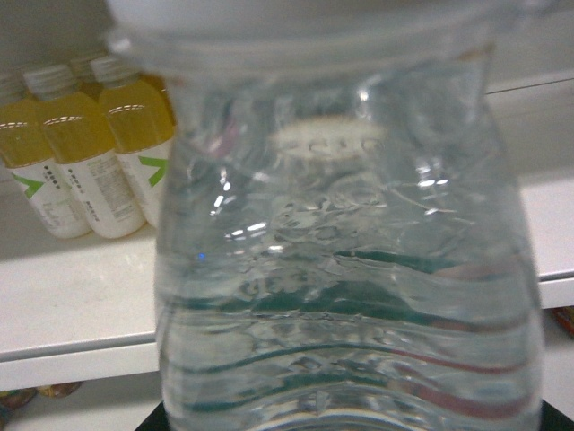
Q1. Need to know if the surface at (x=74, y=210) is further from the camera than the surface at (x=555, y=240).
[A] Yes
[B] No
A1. A

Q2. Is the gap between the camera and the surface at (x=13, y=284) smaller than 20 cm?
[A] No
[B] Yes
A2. A

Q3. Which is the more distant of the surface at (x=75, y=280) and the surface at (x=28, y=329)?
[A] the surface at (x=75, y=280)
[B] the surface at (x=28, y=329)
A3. A

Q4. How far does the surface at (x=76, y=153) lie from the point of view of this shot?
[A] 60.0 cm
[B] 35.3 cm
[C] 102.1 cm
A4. B

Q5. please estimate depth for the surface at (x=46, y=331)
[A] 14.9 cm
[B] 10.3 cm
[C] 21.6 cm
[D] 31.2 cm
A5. D

